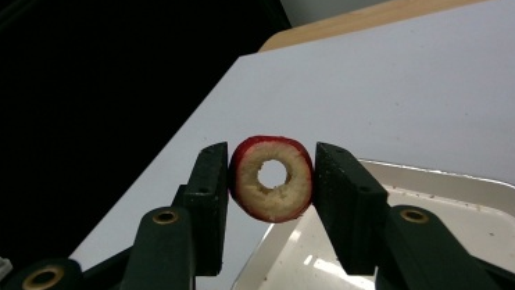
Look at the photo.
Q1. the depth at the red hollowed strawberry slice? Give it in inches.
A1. 3.3 inches

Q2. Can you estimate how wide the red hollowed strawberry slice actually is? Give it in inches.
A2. 0.9 inches

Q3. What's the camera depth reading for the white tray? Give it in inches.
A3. 8.3 inches

